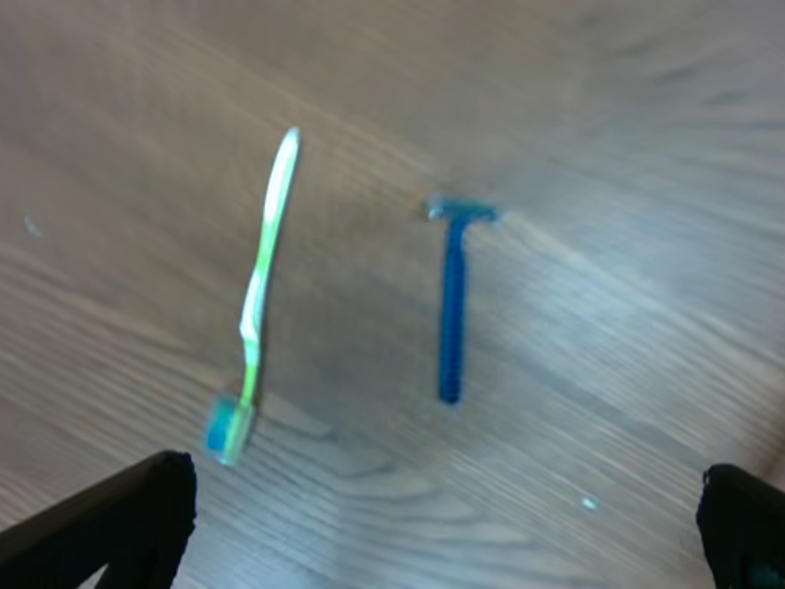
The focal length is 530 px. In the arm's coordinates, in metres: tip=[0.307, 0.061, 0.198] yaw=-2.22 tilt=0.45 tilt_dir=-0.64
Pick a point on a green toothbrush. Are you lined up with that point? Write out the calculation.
Green toothbrush: at (234, 411)
Where the gripper would land: (443, 352)
Offset right in the picture ≈ -0.120 m
Offset up in the picture ≈ -0.035 m
Picture right, in the arm's axes = (cos(yaw), sin(yaw)) = (cos(-2.22), sin(-2.22)) = (-0.605, -0.797)
Picture up, in the arm's axes = (-sin(yaw), cos(yaw)) = (0.797, -0.605)
Move = offset right * picture right + offset up * picture up = -0.120 * (-0.605, -0.797) + (-0.035) * (0.797, -0.605) = (0.045, 0.117) m
Target = tip + move = (0.307, 0.061) + (0.045, 0.117) = (0.352, 0.178) m
Length of the move = sqrt(0.045^2 + 0.117^2) = 0.125 m
Lined up (within 0.02 m)? 0.125 >= 0.02, so no
